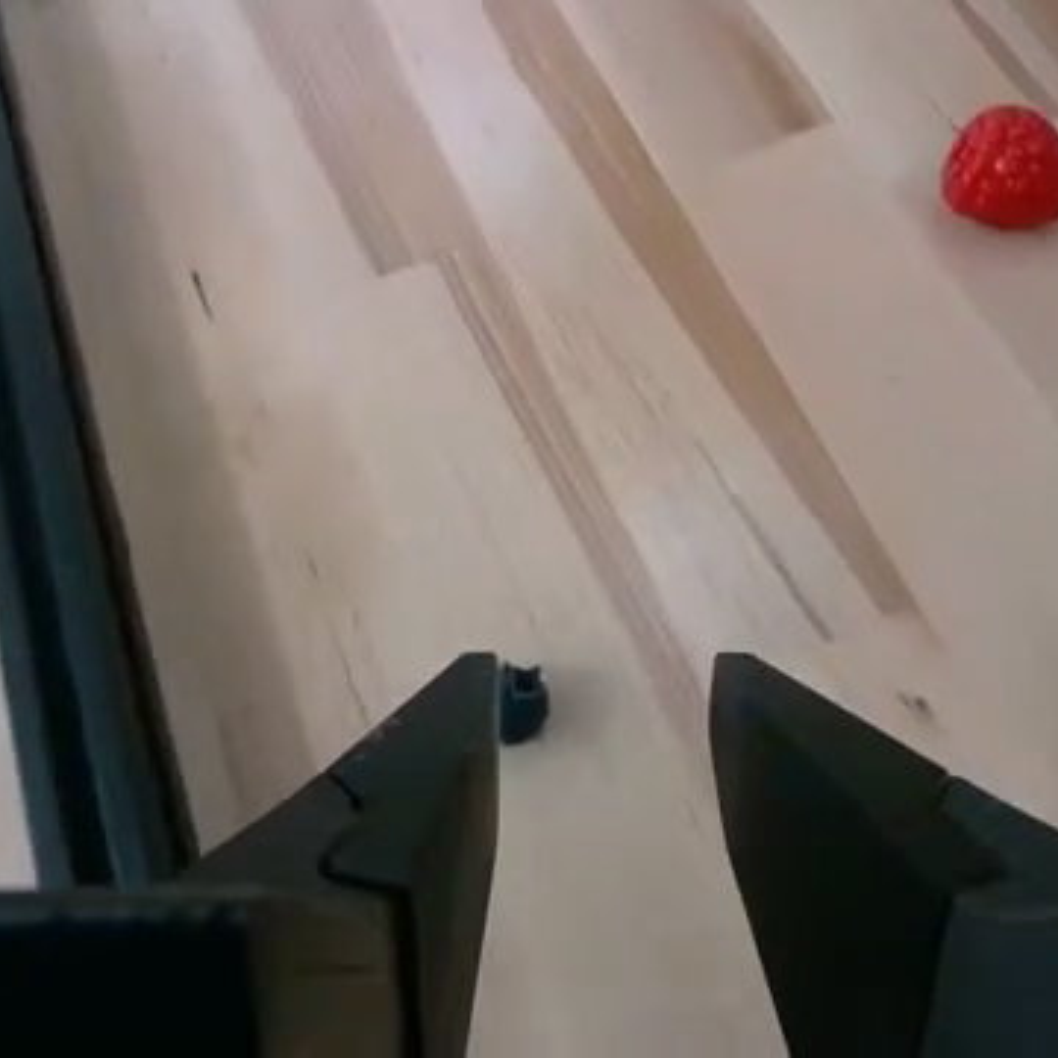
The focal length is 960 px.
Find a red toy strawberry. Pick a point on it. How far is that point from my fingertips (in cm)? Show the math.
Where the fingertips would meet: at (623, 704), depth ≈ 11.0 cm
Red toy strawberry: at (1015, 171), depth ≈ 19.5 cm
Ahead = object depth − fingertip depth = 19.5 − 11.0 = 8.5 cm
Right of the fingertips ≈ 8.9 cm
Down from the fingertips ≈ -9.5 cm
Straight-line distance = √(ahead² + right² + down²) = √(8.5² + 8.9² + (-9.5)²) = 15.5 cm
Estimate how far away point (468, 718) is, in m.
0.087
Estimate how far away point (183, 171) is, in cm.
24.2
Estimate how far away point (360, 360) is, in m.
0.214
